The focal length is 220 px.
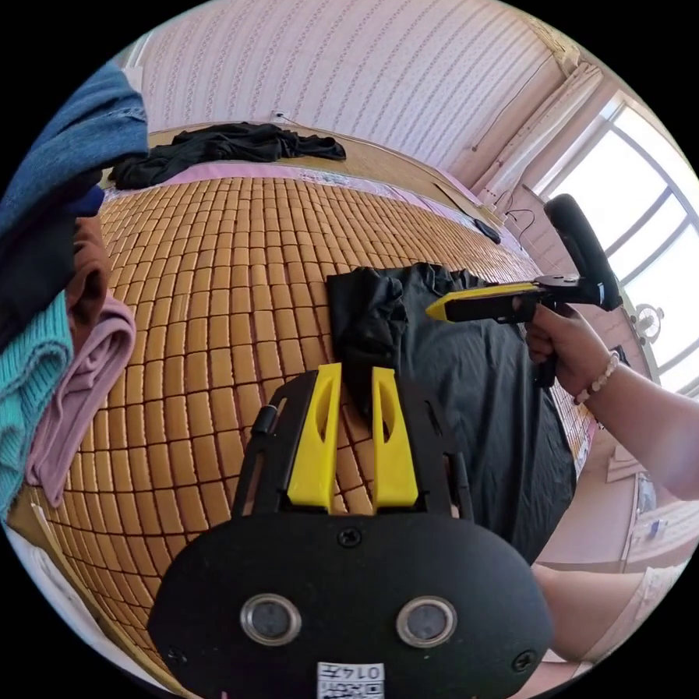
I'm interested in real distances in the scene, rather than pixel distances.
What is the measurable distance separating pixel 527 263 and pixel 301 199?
1.269 meters

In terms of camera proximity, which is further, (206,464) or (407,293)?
(407,293)

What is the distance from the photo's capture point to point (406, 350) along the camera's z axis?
0.996 ft

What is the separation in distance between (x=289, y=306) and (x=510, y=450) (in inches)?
16.52

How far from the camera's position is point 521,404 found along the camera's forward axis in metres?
0.347

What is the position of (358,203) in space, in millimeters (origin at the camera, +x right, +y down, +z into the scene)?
(21, -383, 507)

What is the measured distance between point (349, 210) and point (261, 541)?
58.4cm

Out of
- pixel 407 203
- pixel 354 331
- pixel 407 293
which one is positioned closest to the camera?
pixel 354 331

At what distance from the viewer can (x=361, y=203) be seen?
51.1 centimetres

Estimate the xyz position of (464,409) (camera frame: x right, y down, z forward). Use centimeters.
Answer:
(17.5, 8.9, 29.6)

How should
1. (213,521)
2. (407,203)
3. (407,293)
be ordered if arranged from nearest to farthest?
1. (213,521)
2. (407,293)
3. (407,203)

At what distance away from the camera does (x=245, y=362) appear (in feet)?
0.733

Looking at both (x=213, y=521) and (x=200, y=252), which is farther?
(x=200, y=252)

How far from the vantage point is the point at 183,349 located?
0.671 feet

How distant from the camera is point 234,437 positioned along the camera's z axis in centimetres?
18.4

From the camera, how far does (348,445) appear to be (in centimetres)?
21.8

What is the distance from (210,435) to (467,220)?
116.8cm

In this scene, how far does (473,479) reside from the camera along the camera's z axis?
24.1 centimetres

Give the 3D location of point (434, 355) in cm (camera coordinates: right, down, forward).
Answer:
(13.2, 0.9, 32.5)

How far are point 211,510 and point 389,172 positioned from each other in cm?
119.3

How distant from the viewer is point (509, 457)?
0.282 meters

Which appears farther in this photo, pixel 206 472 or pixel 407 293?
pixel 407 293

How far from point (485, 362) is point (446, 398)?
14.9 centimetres
